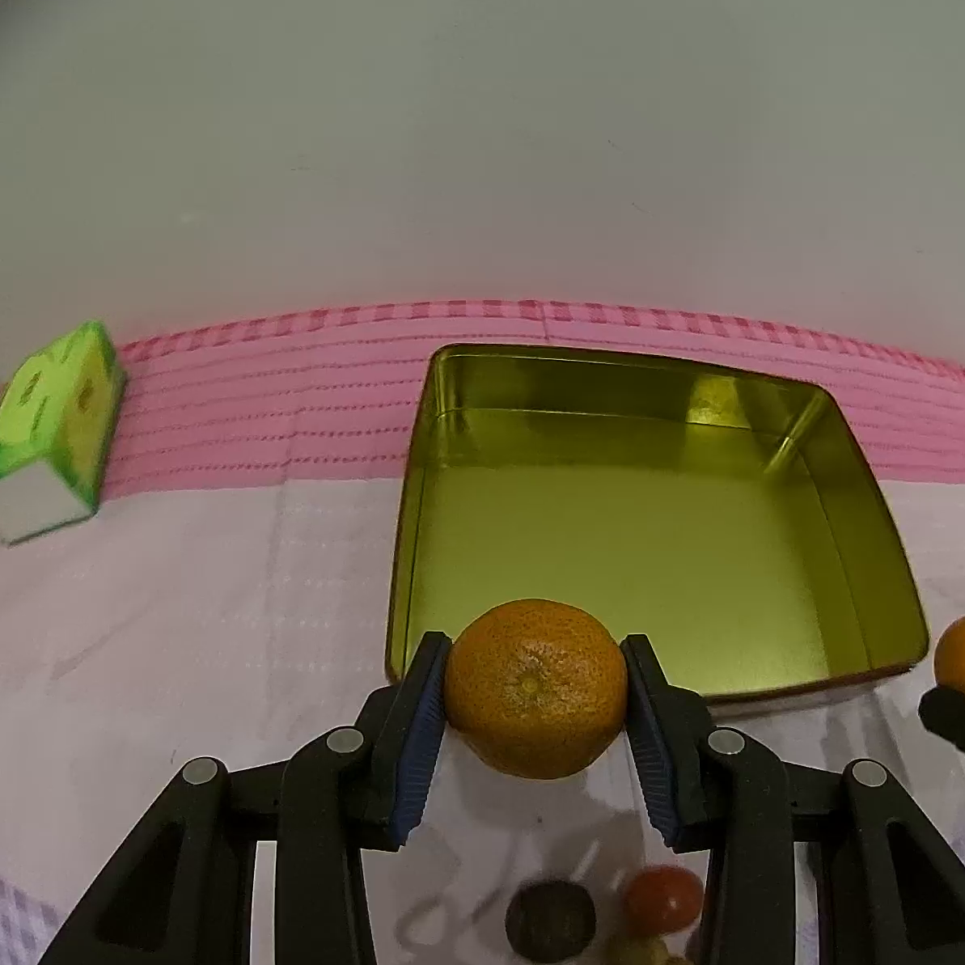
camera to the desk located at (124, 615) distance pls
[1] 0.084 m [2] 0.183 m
2
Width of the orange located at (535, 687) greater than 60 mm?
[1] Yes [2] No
2
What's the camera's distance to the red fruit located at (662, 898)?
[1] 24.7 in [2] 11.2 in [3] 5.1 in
3
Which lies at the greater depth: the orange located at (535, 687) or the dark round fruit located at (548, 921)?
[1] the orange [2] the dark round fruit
2
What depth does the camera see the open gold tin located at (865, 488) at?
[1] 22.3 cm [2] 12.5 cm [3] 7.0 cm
1
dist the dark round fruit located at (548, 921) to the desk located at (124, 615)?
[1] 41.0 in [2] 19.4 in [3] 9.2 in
3
